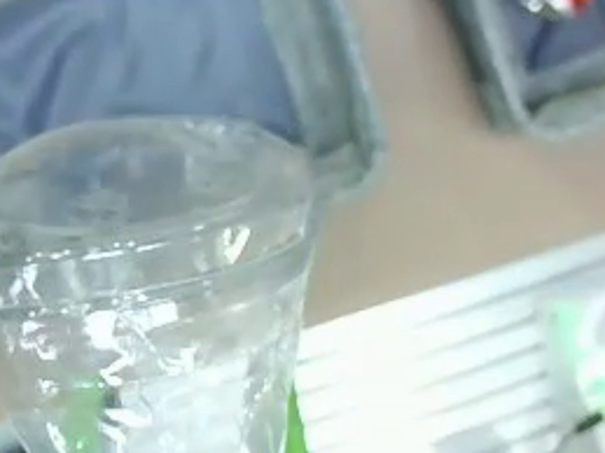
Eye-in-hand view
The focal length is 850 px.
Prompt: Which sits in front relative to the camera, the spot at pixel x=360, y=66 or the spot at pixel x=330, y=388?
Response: The spot at pixel x=360, y=66 is nearer the lens.

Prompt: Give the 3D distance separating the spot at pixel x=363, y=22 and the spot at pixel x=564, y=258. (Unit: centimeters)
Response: Roughly 33.9 centimeters.

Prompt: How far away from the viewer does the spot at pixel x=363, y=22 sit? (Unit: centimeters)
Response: It's about 56.2 centimeters away.

